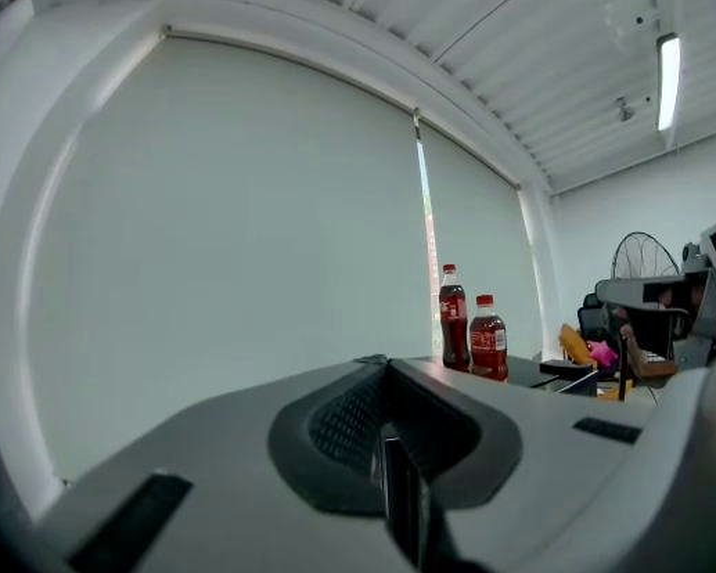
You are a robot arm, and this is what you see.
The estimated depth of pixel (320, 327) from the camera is 754 mm.
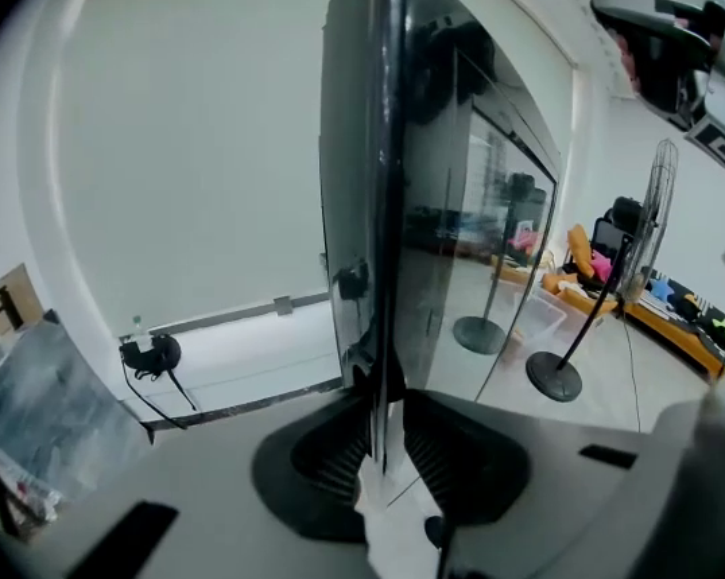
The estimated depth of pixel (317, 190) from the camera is 768 mm.
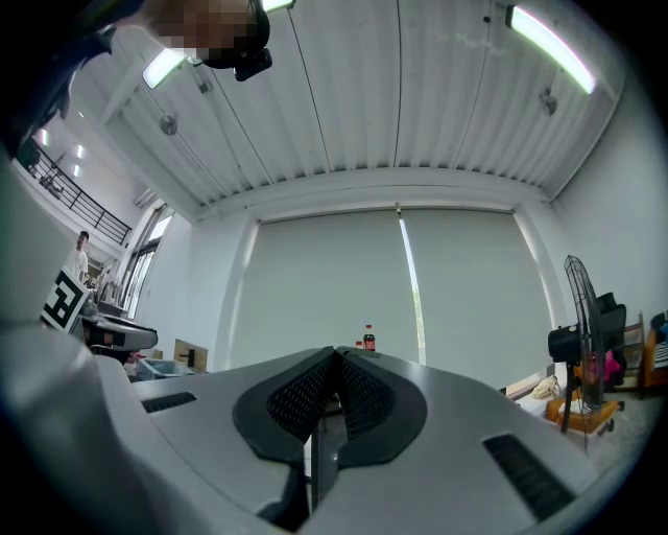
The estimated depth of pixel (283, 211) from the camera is 1757 mm.
